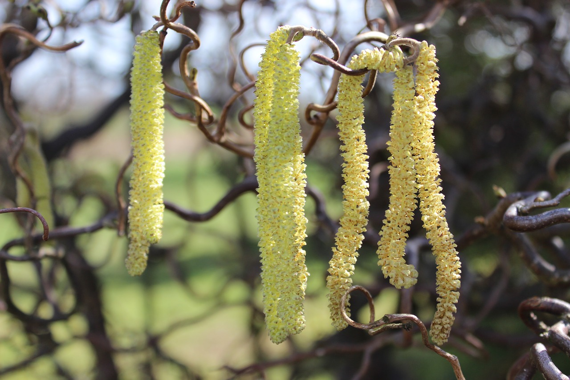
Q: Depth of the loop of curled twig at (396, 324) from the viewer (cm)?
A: 15.2 centimetres
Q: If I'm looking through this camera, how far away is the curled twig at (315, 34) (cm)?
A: 14.9 centimetres
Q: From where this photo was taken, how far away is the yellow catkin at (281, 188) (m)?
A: 0.145 metres
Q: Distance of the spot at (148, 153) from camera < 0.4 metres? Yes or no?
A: yes
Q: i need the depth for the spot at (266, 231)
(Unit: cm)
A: 14.9 centimetres
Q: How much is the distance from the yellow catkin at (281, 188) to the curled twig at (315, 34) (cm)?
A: 3.2 centimetres
